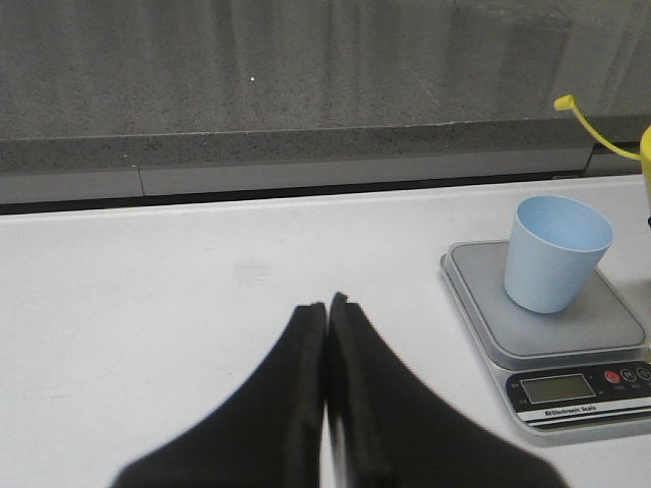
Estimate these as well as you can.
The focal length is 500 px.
Report x, y, z in cm for the cup, relative to the camera, with axes x forward, y left, z up. (43.8, -20.6, -1.3)
